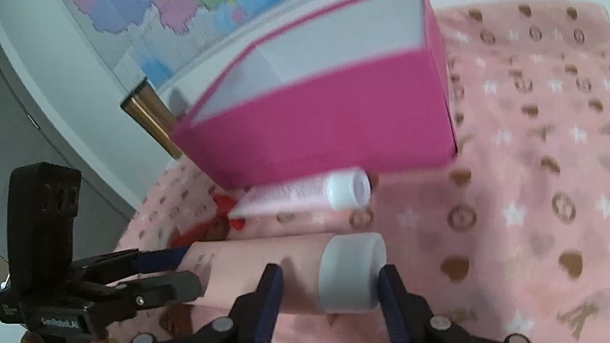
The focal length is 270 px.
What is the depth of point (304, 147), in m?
0.23
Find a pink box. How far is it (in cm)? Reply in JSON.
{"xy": [348, 86], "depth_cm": 16.9}
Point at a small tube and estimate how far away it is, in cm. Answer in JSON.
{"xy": [343, 188], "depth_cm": 20.5}
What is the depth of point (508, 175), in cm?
17.3
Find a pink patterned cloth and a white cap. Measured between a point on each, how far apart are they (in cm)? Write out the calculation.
Pink patterned cloth: at (556, 231), depth ≈ 13.0 cm
White cap: at (352, 261), depth ≈ 11.5 cm
Difference in the image plane ≈ 13.5 cm
Depth difference = 13.0 - 11.5 = 1.5 cm
Distance = √(difference in the image plane² + depth difference²) = √(13.5² + 1.5²) = 13.6 cm
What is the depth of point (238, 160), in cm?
28.0
